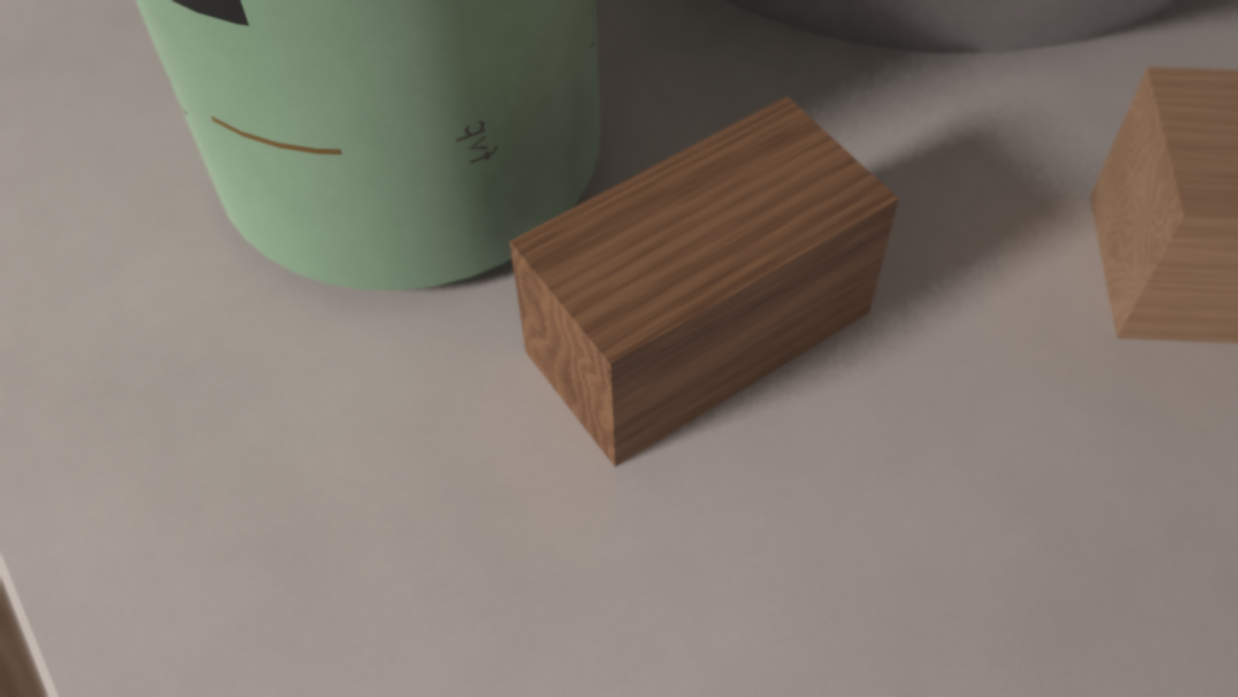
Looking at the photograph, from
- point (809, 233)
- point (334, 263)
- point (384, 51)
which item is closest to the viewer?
point (384, 51)

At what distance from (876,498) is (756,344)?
0.122 feet

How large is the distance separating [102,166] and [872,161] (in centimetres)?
17.9

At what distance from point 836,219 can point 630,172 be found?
0.228 feet

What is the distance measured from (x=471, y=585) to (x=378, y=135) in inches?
3.28

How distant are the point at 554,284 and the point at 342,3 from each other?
0.195ft

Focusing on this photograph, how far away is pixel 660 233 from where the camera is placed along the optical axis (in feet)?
0.747

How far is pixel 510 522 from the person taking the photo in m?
0.235

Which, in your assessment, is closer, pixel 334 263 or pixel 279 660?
pixel 279 660

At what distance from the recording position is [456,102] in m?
0.221

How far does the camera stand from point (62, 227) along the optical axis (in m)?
0.278

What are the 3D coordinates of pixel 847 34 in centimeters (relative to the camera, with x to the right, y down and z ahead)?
(5.6, -7.7, 30.3)

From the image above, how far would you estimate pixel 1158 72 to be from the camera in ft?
0.805

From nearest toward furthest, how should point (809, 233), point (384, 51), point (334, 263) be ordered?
point (384, 51) < point (809, 233) < point (334, 263)

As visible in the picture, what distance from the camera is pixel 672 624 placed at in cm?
22.3

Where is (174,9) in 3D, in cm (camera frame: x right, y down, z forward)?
(-7.5, -5.7, 20.8)

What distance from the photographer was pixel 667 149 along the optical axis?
289mm

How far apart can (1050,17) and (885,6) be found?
38 millimetres

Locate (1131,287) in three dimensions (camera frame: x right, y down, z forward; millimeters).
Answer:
(103, -12, 249)

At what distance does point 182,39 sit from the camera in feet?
0.703

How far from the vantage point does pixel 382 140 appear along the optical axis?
0.732 ft

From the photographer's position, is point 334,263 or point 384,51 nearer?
point 384,51

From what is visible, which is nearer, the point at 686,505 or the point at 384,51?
the point at 384,51
